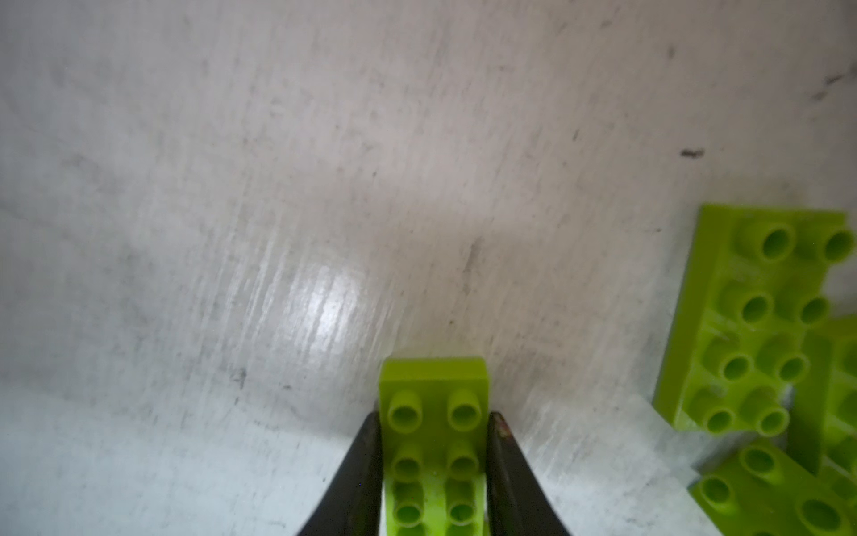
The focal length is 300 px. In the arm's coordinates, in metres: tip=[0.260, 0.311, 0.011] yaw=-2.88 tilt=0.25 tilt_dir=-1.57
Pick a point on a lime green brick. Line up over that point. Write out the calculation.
Lime green brick: at (434, 386)
Where the gripper would land: (437, 433)
Offset right in the picture ≈ -0.002 m
Offset up in the picture ≈ 0.019 m
Picture right, in the arm's axes = (cos(yaw), sin(yaw)) = (cos(-2.88), sin(-2.88)) = (-0.966, -0.259)
Picture up, in the arm's axes = (-sin(yaw), cos(yaw)) = (0.259, -0.966)
Move = offset right · picture right + offset up · picture up = -0.002 · (-0.966, -0.259) + 0.019 · (0.259, -0.966) = (0.007, -0.018) m
Target = tip + move = (0.260, 0.311) + (0.007, -0.018) = (0.267, 0.293) m
Length of the move = √(0.007² + (-0.018)²) = 0.019 m
Lined up before moving (within 0.02 m)? 0.019 < 0.02, so yes
